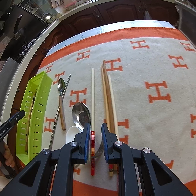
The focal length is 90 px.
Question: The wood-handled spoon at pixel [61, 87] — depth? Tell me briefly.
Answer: Along the camera's viewing axis, the wood-handled spoon at pixel [61, 87] is 0.242 metres out.

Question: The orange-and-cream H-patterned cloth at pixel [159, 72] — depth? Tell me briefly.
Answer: Along the camera's viewing axis, the orange-and-cream H-patterned cloth at pixel [159, 72] is 0.162 metres out.

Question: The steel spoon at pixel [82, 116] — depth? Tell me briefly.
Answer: Along the camera's viewing axis, the steel spoon at pixel [82, 116] is 0.185 metres out.

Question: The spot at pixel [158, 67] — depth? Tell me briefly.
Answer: Along the camera's viewing axis, the spot at pixel [158, 67] is 0.166 metres out.

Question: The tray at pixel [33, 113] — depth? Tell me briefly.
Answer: Along the camera's viewing axis, the tray at pixel [33, 113] is 0.204 metres out.

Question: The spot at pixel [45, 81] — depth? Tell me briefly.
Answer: Along the camera's viewing axis, the spot at pixel [45, 81] is 0.257 metres out.

